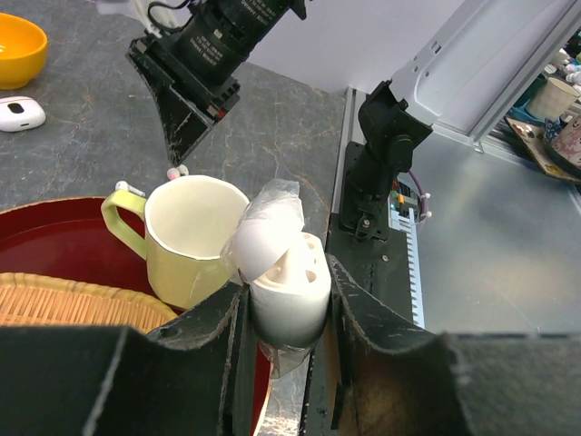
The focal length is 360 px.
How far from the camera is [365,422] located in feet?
0.213

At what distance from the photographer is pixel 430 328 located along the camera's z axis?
408 mm

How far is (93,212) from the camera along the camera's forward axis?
36.1 cm

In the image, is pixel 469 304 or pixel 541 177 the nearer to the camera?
pixel 469 304

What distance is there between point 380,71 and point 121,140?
51.4 cm

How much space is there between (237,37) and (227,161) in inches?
7.99

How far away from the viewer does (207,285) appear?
0.278 meters

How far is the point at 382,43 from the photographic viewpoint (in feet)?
2.218

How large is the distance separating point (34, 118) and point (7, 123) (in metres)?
0.027

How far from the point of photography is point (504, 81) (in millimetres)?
688

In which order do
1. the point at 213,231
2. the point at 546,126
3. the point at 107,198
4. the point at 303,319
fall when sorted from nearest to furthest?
the point at 303,319, the point at 107,198, the point at 213,231, the point at 546,126

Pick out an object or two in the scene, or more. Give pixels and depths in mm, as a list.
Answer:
- cream cup (186, 238): 314 mm
- open white charging case (287, 272): 100 mm

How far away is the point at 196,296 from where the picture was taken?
11.37 inches

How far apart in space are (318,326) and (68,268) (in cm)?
30.9

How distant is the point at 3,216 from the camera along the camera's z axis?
1.038ft

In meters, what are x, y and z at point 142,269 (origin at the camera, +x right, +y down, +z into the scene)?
(-0.151, 0.049, 0.348)

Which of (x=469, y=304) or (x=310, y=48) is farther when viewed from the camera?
(x=310, y=48)

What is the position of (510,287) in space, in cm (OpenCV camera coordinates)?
(30.2, 9.6, 49.4)
